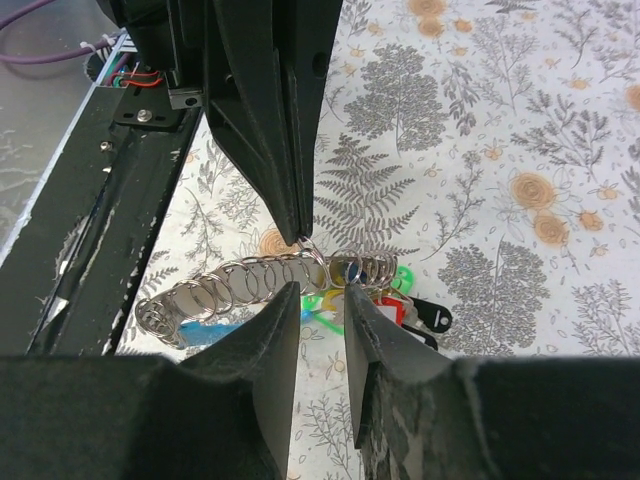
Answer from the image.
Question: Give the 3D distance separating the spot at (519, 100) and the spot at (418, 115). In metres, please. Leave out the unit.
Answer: 0.110

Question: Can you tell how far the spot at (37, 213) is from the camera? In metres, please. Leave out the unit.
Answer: 0.359

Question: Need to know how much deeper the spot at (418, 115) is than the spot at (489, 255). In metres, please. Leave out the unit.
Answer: 0.068

